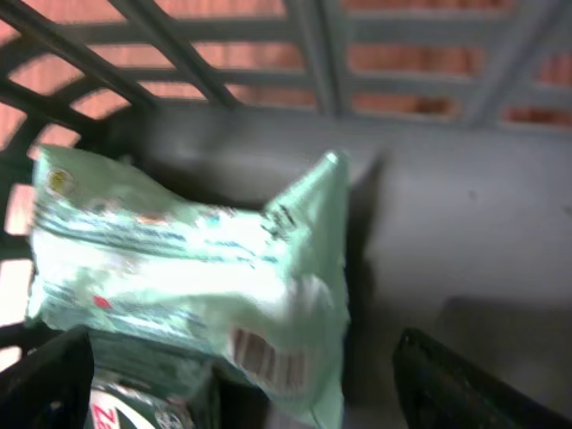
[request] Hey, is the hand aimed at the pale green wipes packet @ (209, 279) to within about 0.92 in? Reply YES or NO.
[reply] YES
